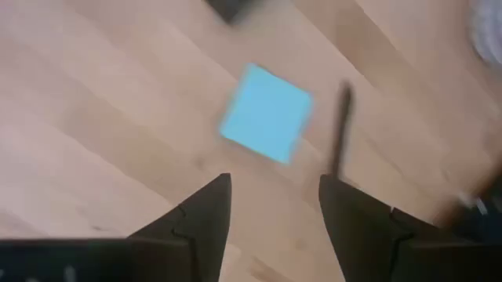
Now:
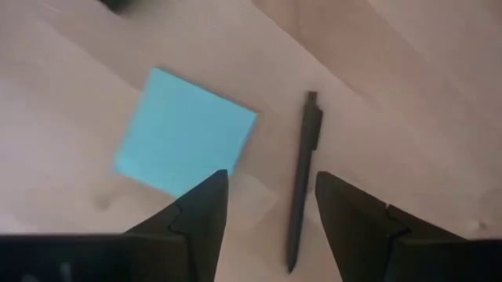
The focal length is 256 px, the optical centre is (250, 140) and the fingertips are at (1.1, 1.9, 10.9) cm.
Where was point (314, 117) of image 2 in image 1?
[345, 101]
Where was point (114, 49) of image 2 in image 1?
[224, 49]
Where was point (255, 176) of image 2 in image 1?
[308, 140]
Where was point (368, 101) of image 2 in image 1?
[378, 91]
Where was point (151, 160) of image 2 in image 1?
[246, 127]
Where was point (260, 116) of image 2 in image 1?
[313, 99]
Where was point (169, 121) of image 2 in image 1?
[259, 101]
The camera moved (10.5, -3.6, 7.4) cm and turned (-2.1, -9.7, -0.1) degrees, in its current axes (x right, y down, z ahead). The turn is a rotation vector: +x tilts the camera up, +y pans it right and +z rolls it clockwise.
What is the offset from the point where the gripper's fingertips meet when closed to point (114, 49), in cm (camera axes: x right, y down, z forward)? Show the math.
In image 1: (224, 49)
Lens distortion: small
With the camera's turn undone = (224, 49) rotated by (2.1, 9.7, 0.1) degrees = (268, 39)
Parallax in x = 268 - 114 = 154 px
Pixels from centre = 268 - 250 = 18 px
Depth = (focal length · move right - pixels from centre · move ahead) / parallax = (256 · 10.5 - 18 · 7.4) / 154 = (2688 - 133.2) / 154 = 2554.8 / 154 = 16.6 cm
Right of the camera = (x - centre x) · depth / focal length = (114 - 250) · 16.6 / 256 = -8.8 cm
Down from the camera = (y - centre y) · depth / focal length = (49 - 140) · 16.6 / 256 = -5.9 cm
From the fingertips = (right, down, depth) - fingertips = (-8.8, -5.9, 16.6) - (1.1, 1.9, 10.9) = (-9.9, -7.8, 5.7) cm
Between the fingers? no
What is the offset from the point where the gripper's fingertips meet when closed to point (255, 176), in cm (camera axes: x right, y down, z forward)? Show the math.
In image 1: (308, 140)
Lens distortion: small
With the camera's turn undone = (308, 140) rotated by (2.1, 9.7, 0.1) degrees = (356, 130)
Parallax in x = 356 - 255 = 101 px
Pixels from centre = 356 - 250 = 106 px
Depth = (focal length · move right - pixels from centre · move ahead) / parallax = (256 · 10.5 - 106 · 7.4) / 101 = (2688 - 784.4) / 101 = 1903.6 / 101 = 18.8 cm
Right of the camera = (x - centre x) · depth / focal length = (255 - 250) · 18.8 / 256 = 0.4 cm
Down from the camera = (y - centre y) · depth / focal length = (176 - 140) · 18.8 / 256 = 2.6 cm
From the fingertips = (right, down, depth) - fingertips = (0.4, 2.6, 18.8) - (1.1, 1.9, 10.9) = (-0.7, 0.7, 7.9) cm
Between the fingers? no
